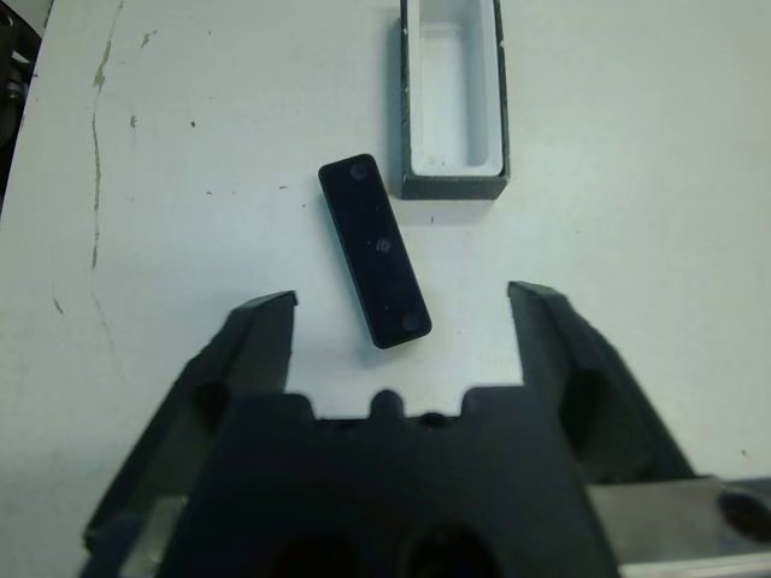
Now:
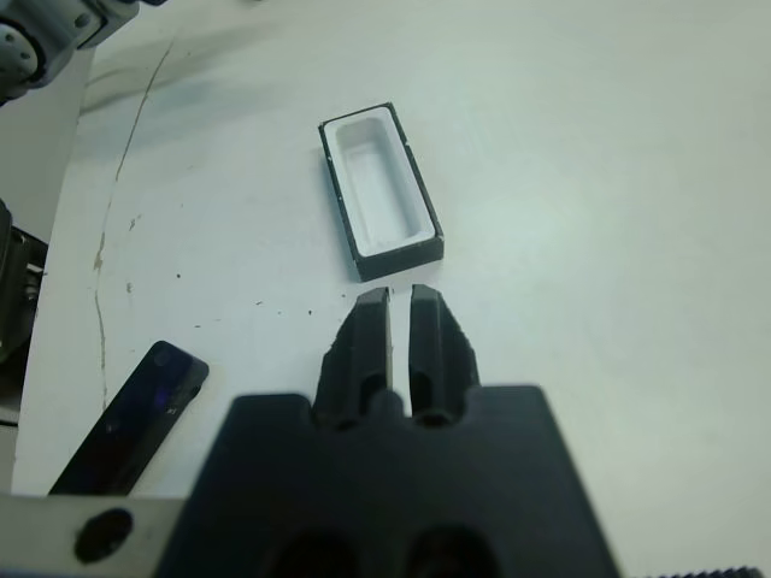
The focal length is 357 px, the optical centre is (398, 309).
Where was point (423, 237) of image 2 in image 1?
[487, 172]
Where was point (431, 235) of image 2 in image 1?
[497, 172]
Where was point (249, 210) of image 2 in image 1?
[290, 64]
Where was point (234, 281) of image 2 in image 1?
[257, 151]
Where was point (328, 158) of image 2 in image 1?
[403, 30]
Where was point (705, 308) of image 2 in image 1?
[725, 334]
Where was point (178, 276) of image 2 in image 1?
[193, 124]
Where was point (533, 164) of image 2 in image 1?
[627, 119]
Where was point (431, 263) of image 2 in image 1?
[484, 201]
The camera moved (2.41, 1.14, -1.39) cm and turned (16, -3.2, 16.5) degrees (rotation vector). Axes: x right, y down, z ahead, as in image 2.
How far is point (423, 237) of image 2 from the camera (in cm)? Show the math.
Match in image 1: (487, 172)
Lens distortion: small
Corrected for the turn = (487, 172) rotated by (-16, 3.2, -16.5) degrees = (475, 255)
Disparity in x = 475 - 423 = 52 px
Pixels from centre = 475 - 398 = 77 px
Depth = (focal length * move right - pixels from centre * move ahead) / disparity = (357 * 2.41 - 77 * (-1.39)) / 52 = (860.37 - (-107.03)) / 52 = 967.4 / 52 = 18.6 cm
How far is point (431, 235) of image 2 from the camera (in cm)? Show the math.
Match in image 1: (497, 172)
Lens distortion: small
Corrected for the turn = (497, 172) rotated by (-16, 3.2, -16.5) degrees = (484, 252)
Disparity in x = 484 - 431 = 53 px
Pixels from centre = 484 - 398 = 86 px
Depth = (focal length * move right - pixels from centre * move ahead) / disparity = (357 * 2.41 - 86 * (-1.39)) / 53 = (860.37 - (-119.54)) / 53 = 979.91 / 53 = 18.5 cm
